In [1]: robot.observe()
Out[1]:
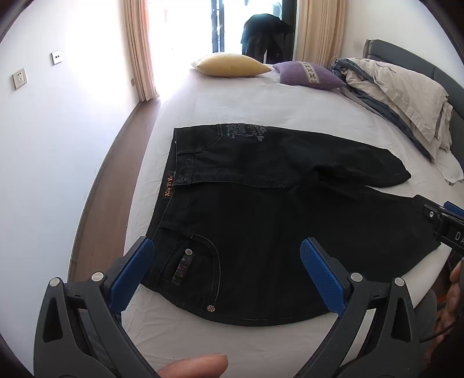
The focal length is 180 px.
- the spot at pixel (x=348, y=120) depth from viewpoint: 65 centimetres
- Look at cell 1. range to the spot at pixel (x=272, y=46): 158 centimetres
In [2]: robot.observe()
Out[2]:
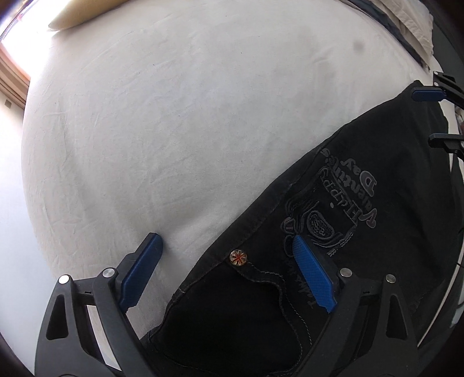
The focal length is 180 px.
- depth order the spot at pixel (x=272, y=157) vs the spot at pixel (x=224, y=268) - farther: the spot at pixel (x=272, y=157)
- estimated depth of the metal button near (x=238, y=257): 12 centimetres
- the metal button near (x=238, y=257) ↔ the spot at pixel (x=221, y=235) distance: 2 centimetres
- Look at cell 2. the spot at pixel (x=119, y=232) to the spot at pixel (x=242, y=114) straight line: 14 centimetres
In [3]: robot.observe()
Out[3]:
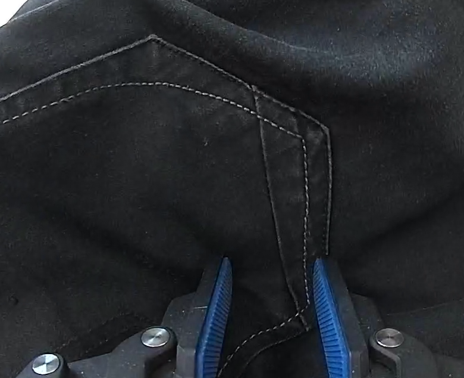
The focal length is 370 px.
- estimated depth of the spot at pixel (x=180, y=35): 10 centimetres
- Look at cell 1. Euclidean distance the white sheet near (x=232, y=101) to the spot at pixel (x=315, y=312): 70 centimetres
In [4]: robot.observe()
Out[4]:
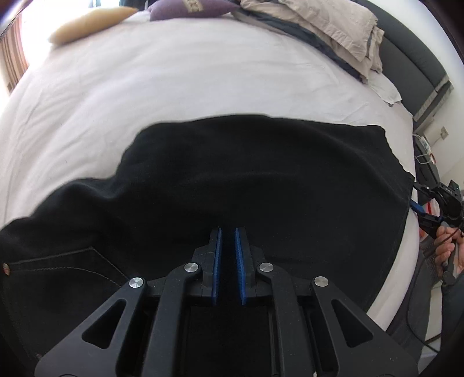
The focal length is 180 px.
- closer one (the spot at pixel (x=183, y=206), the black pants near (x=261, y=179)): the spot at pixel (x=183, y=206)
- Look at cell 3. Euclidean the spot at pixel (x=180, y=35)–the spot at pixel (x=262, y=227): 7 centimetres
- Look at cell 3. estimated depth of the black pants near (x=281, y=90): 11 centimetres
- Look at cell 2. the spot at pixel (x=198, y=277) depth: 11 centimetres
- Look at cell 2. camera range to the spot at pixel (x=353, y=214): 12 centimetres
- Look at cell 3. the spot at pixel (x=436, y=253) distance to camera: 12 centimetres
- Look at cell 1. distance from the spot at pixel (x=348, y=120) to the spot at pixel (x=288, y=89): 36 centimetres
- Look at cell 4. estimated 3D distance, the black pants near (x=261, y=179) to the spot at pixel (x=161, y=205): 8 centimetres
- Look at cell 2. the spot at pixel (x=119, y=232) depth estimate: 12 centimetres
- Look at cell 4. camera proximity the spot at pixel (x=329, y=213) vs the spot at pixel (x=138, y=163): the spot at pixel (x=138, y=163)
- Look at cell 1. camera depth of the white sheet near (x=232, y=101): 65 centimetres
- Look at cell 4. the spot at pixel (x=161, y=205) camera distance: 12 centimetres
